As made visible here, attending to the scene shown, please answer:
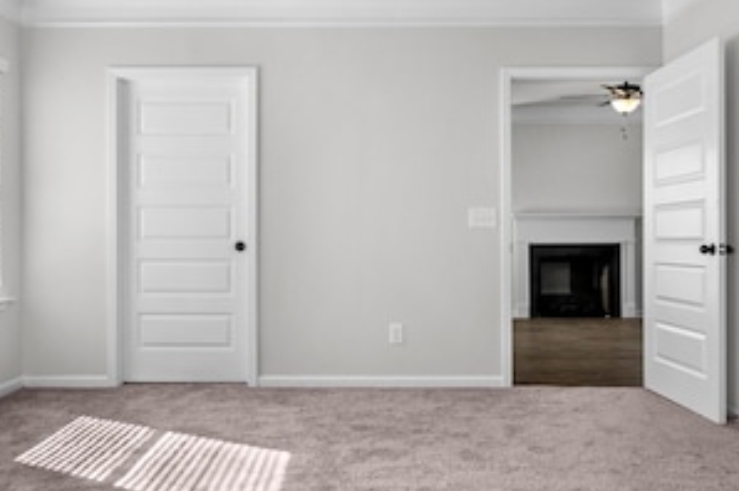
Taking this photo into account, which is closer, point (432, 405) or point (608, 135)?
point (432, 405)

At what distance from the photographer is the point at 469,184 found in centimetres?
462

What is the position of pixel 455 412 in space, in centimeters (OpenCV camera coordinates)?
(47, 92, 398)

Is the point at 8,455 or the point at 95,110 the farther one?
the point at 95,110

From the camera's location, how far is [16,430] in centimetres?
352

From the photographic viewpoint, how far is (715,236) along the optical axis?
3.72 meters

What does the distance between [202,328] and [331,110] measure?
1643 millimetres

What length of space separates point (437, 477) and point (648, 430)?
4.34 feet

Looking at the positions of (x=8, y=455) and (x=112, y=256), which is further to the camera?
(x=112, y=256)

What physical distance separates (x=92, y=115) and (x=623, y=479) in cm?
368

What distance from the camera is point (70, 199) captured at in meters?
4.51

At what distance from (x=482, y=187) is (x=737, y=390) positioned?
1831 mm

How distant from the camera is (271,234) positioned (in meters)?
4.58

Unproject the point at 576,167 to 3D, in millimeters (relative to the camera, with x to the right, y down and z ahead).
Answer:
(2521, -959, 8895)

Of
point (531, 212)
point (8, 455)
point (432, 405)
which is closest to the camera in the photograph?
point (8, 455)

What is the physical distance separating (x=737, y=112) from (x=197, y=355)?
3441 millimetres

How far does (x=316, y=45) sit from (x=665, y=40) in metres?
2.23

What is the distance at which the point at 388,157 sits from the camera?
181 inches

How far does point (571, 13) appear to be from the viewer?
15.2 feet

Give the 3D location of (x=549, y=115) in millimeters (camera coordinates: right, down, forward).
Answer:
(2162, -1578, 8779)

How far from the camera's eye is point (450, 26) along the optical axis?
460 centimetres

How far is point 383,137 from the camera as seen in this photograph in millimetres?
4596

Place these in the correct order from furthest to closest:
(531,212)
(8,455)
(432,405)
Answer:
(531,212)
(432,405)
(8,455)
